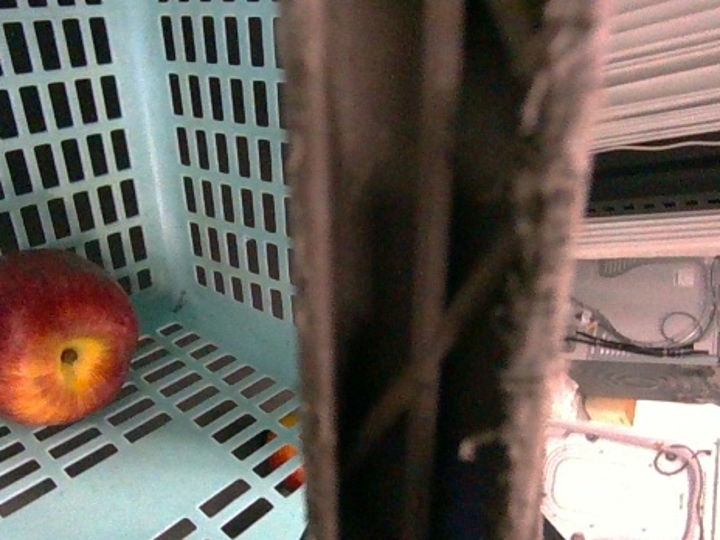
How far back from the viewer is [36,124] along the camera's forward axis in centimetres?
28.6

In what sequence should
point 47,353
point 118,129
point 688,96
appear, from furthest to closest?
point 688,96 → point 118,129 → point 47,353

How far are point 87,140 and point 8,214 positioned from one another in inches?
2.03

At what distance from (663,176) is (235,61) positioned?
67.6cm

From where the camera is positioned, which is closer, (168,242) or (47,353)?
(47,353)

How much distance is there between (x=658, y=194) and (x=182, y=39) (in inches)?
27.00

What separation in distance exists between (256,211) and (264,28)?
83mm

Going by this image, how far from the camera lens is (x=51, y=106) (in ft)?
0.95

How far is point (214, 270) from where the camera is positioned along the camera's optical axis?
1.105 feet

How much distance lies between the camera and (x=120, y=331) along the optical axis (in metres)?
0.27

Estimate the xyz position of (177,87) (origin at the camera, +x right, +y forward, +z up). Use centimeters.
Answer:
(-8.9, 30.6, 8.9)

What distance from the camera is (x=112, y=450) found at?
25.9 cm

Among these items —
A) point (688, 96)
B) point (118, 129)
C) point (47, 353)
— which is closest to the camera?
point (47, 353)

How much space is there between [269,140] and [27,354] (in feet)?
0.44

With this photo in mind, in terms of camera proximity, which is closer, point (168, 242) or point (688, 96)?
point (168, 242)

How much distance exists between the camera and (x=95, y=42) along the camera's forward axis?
0.973ft

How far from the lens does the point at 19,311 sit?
234 mm

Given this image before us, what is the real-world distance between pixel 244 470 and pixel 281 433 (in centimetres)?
3.5

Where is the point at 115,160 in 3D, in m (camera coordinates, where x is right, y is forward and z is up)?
(-0.125, 0.318, 0.056)

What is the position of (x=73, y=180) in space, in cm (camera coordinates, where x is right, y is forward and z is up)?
(-14.1, 30.4, 4.4)

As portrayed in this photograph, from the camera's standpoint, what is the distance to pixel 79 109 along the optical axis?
0.30 meters

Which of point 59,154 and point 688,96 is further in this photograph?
point 688,96

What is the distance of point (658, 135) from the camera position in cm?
75.2
